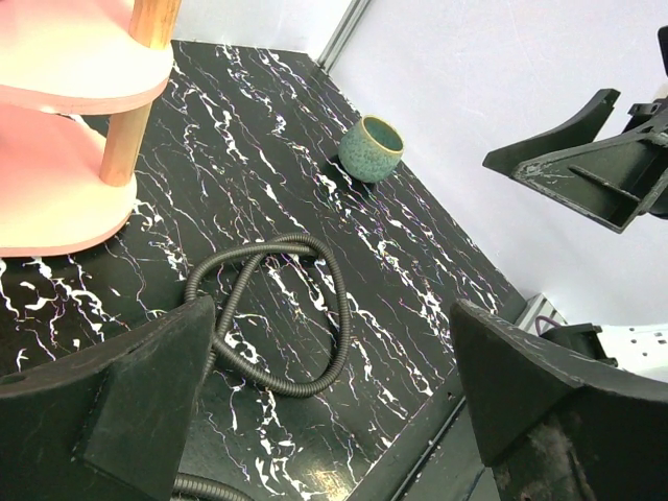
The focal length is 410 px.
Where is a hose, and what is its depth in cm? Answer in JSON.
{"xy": [300, 244], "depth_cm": 53.4}
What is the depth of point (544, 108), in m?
0.744
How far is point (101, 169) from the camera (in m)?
0.414
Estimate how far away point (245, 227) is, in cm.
52.9
